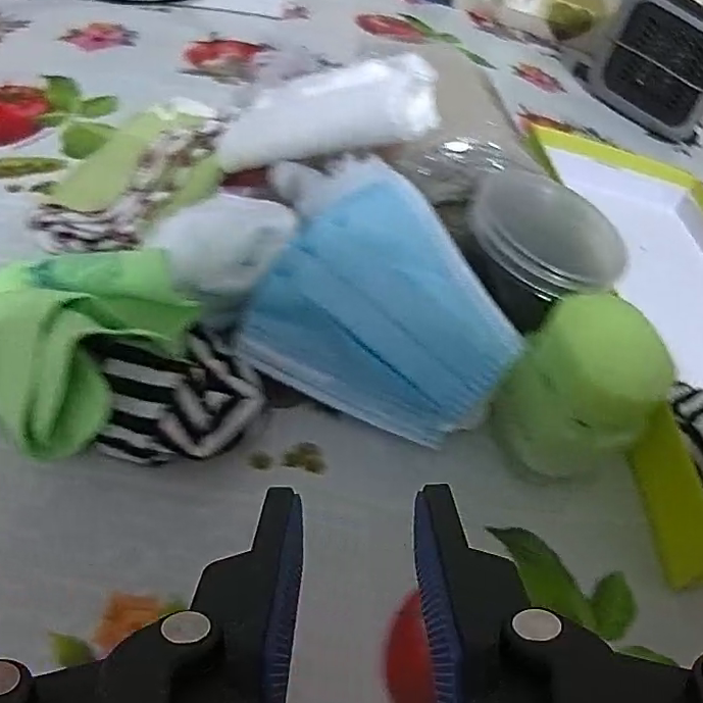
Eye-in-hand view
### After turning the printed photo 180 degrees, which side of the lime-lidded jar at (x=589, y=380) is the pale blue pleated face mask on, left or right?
right

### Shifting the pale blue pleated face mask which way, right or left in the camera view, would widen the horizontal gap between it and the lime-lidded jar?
left

